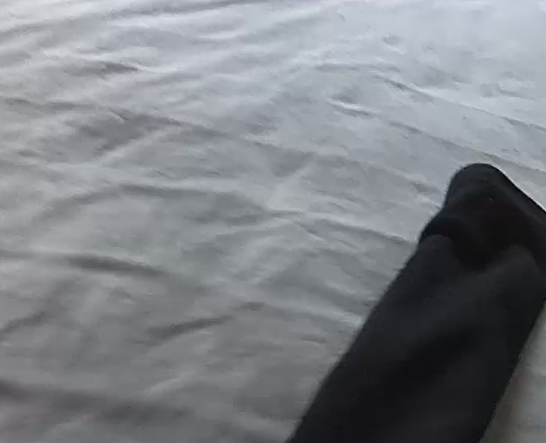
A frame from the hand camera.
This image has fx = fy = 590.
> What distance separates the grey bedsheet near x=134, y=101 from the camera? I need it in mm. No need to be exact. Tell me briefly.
Looks like 326 mm.
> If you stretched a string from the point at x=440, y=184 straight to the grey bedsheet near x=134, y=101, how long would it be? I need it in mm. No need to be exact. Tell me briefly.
They're about 177 mm apart.
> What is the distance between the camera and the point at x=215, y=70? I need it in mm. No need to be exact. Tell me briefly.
About 371 mm.
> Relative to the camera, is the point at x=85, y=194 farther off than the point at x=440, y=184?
no
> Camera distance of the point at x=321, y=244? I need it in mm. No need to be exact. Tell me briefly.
Looks like 258 mm.
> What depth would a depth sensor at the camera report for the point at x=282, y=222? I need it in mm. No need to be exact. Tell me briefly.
It's 265 mm away.
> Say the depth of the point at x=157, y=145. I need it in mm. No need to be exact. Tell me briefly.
I'd say 296 mm.
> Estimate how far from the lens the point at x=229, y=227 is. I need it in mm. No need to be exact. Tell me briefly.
Close to 258 mm.
